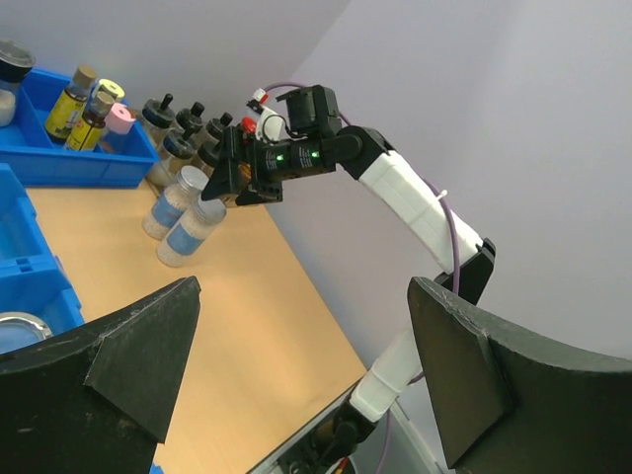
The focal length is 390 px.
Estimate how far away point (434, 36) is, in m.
0.80
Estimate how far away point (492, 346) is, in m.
0.08
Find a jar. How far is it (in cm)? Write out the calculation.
Pixel: (179, 197)
Edge pixels: (162, 193), (184, 210)
Size in pixels = √((184 - 162)² + (210 - 193)²) = 28 px
Physical size ≈ 5.0 cm
Distance from the camera = focal length · physical size / size in pixels = 390 · 5.0 / 28 = 69.6 cm
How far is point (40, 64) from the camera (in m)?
0.65
